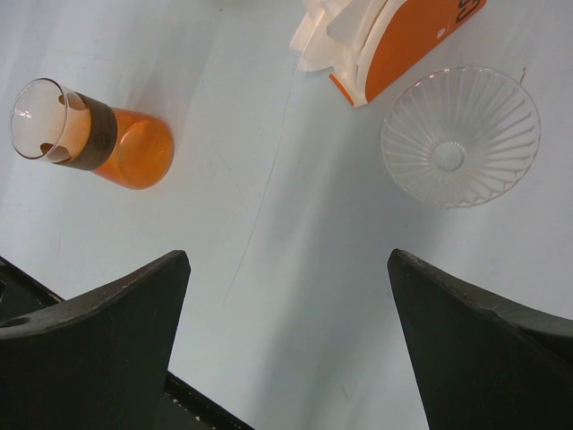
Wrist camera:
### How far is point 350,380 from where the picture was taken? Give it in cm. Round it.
It's about 32 cm away.

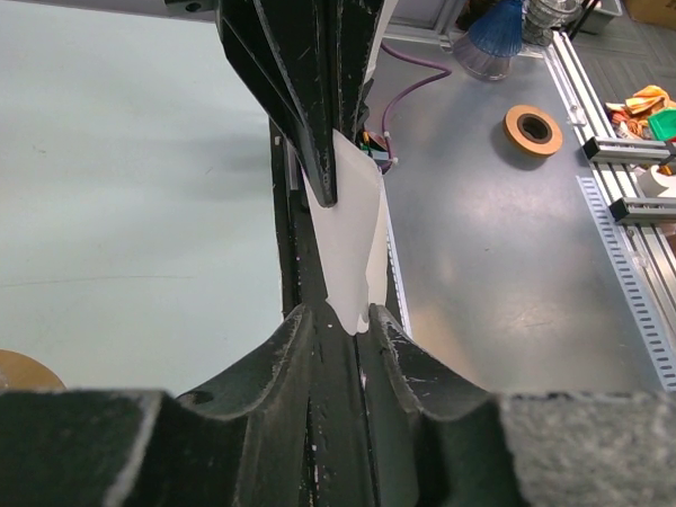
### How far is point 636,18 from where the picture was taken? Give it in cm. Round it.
It's about 268 cm away.

